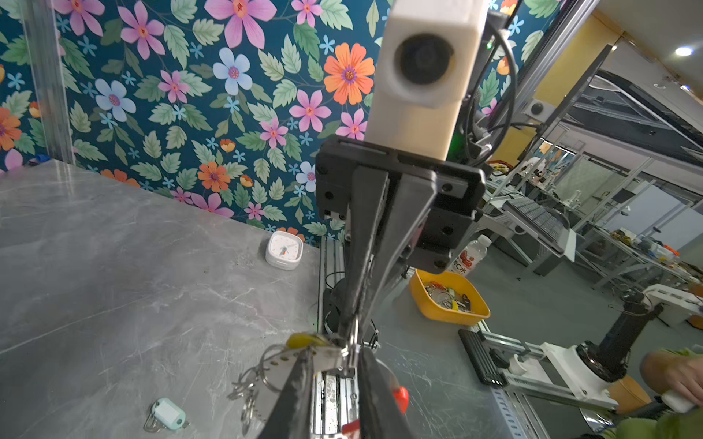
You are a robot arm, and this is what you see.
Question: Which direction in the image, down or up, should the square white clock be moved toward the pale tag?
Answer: Down

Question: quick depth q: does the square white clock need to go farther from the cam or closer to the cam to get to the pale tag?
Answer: Closer

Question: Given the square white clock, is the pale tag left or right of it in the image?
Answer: Left

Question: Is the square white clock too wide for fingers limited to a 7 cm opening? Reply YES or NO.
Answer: YES

